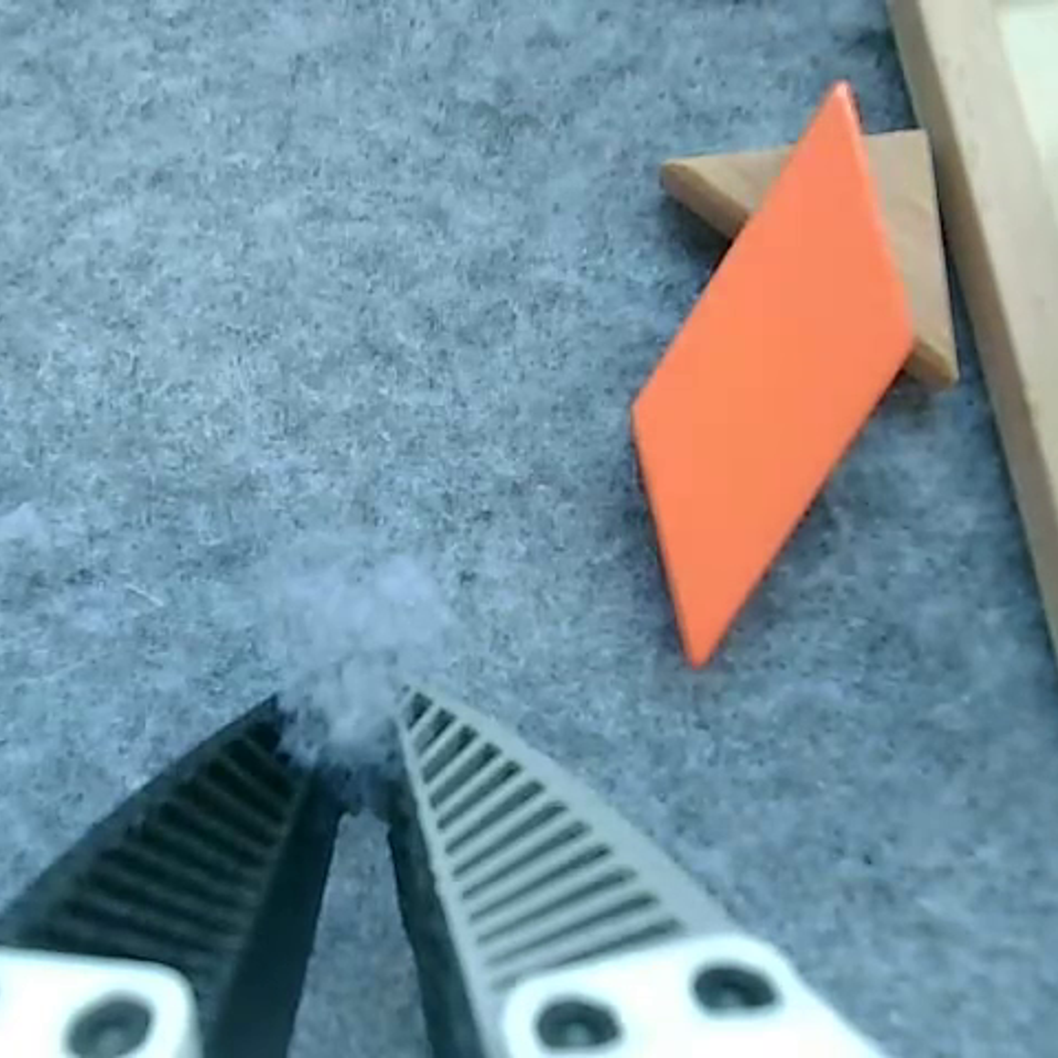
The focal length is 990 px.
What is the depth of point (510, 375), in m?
0.133
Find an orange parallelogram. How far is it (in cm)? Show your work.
Location: (772, 375)
Opposite edges: (685, 320), (858, 430)
Size in pixels = √((858 − 685)² + (430 − 320)²) = 205 px
Real size ≈ 2.3 cm
Distance = focal length × real size ÷ size in pixels = 990 × 2.3 ÷ 205 = 11.1 cm
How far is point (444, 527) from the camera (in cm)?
13.1
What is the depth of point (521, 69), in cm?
13.9
